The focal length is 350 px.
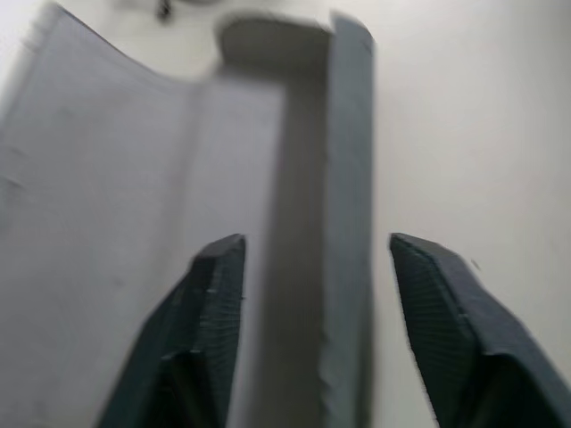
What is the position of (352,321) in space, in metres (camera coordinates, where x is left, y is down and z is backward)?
(-0.016, 0.025, -0.083)

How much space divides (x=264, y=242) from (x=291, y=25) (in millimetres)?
82

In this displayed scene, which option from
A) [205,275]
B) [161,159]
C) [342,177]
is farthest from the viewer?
[161,159]

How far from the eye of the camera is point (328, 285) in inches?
3.40

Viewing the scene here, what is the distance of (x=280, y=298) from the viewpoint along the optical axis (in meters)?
0.108

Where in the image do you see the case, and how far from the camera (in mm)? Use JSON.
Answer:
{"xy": [348, 178], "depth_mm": 102}

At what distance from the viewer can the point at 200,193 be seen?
12.9 cm

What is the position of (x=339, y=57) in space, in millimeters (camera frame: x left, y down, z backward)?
(-18, -54, -121)

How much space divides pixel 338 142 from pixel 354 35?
1.94 inches

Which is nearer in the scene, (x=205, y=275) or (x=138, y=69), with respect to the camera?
(x=205, y=275)

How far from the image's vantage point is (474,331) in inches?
2.39

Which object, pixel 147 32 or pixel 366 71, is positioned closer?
pixel 366 71

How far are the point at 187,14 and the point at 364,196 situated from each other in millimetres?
135

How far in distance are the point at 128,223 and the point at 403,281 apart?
9.3 cm

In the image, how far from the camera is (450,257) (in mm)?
78

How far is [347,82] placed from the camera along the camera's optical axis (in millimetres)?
118

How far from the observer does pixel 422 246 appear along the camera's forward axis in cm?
8.7

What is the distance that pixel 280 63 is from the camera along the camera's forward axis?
0.149 m
